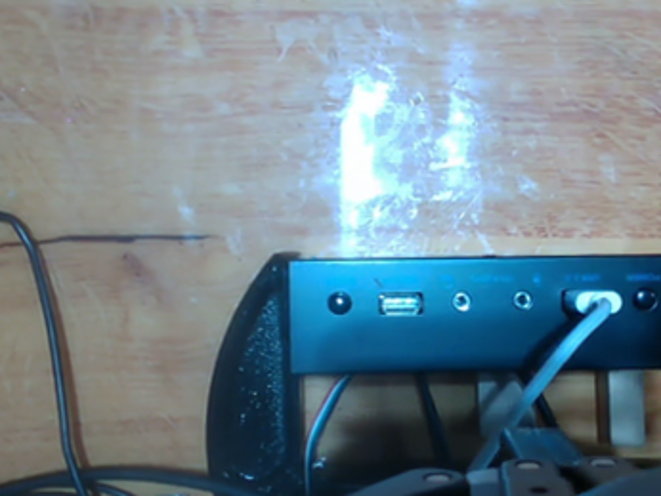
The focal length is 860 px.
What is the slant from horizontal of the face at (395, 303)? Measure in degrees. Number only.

2

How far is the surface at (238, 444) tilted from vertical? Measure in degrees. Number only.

83

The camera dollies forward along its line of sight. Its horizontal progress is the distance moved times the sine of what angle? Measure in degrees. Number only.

3

